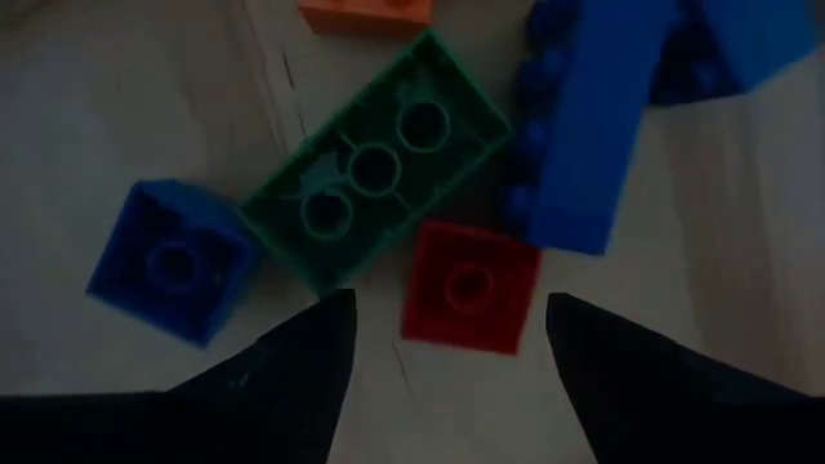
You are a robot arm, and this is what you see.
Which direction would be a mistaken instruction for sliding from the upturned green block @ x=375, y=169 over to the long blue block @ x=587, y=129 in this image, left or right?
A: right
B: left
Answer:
B
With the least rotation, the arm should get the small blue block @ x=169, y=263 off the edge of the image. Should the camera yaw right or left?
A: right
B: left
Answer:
A
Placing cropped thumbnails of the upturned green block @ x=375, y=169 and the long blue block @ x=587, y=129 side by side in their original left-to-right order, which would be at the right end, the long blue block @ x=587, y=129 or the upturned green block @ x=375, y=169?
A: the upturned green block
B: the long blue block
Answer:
B
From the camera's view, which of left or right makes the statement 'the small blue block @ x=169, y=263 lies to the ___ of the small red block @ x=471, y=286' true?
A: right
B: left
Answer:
B
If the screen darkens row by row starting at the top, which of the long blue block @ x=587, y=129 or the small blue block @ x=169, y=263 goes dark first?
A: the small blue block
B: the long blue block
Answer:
B
